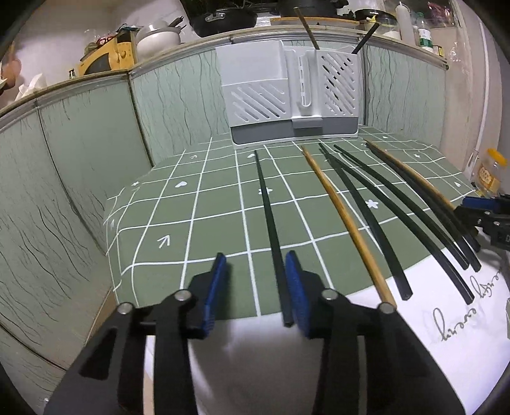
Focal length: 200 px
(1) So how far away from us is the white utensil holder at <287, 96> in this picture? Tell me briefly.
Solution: Looks like 269 millimeters.
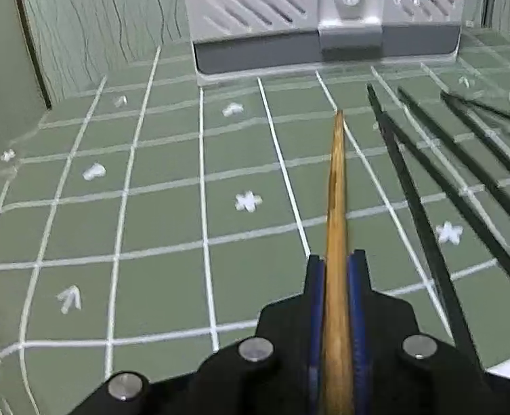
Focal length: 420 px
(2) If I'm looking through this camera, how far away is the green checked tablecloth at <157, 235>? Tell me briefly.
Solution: Roughly 217 millimeters from the viewpoint.
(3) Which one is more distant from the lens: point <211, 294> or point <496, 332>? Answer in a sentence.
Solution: That's point <211, 294>.
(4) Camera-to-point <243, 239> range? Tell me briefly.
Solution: About 208 millimeters.
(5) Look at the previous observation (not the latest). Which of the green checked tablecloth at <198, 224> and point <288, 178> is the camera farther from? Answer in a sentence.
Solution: That's point <288, 178>.
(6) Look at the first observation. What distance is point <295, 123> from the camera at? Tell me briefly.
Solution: Roughly 295 millimeters.
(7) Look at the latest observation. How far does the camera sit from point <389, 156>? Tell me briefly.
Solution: Roughly 241 millimeters from the viewpoint.
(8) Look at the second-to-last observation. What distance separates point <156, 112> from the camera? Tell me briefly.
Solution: 647 millimeters.
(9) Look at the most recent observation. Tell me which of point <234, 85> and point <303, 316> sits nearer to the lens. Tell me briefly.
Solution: Going with point <303, 316>.
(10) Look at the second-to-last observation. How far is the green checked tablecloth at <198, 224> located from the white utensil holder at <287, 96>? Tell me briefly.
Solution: Approximately 239 millimeters.
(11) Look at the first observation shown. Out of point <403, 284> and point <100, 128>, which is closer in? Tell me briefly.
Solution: Closer: point <403, 284>
